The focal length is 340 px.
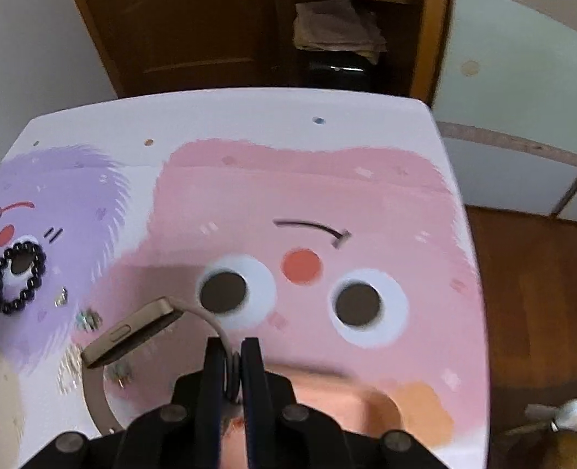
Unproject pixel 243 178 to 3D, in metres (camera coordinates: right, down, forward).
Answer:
(-0.046, -0.059, 0.347)

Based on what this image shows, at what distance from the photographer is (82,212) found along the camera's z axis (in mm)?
329

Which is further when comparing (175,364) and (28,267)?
(28,267)

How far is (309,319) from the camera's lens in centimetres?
26.3

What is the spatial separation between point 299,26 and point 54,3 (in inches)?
39.29

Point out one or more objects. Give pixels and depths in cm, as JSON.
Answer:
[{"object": "pink tray", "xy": [345, 405], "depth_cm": 22.0}, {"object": "pink watch", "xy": [132, 329], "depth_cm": 11.4}]

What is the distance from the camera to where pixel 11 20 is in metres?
0.684

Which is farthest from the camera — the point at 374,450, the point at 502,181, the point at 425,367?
the point at 502,181

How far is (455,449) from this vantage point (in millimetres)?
198

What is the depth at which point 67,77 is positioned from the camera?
1.072 meters

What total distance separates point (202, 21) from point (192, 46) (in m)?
0.146

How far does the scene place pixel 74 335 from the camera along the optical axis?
24.9 centimetres

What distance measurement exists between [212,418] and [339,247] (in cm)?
23.5

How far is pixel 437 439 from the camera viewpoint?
0.671ft

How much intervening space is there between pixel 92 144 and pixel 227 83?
125.0 centimetres

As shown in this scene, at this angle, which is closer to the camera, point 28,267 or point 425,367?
point 425,367

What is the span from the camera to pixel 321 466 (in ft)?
0.190

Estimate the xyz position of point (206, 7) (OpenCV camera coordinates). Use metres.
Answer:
(-0.295, -0.963, 1.141)
